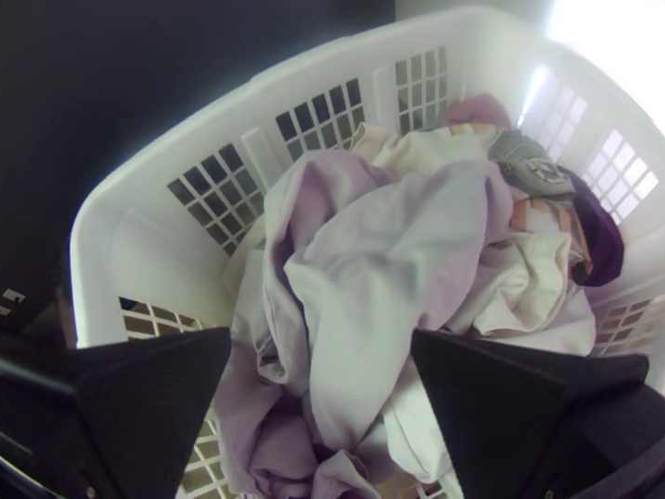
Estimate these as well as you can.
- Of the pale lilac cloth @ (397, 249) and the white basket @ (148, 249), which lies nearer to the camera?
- The pale lilac cloth.
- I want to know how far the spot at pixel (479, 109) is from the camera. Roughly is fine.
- 367mm.
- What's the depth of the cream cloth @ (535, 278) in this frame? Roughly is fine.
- 208mm.
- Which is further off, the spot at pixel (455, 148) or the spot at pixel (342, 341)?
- The spot at pixel (455, 148).
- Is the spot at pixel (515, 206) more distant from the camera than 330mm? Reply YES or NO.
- NO.
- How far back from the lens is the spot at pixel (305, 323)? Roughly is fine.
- 229mm.
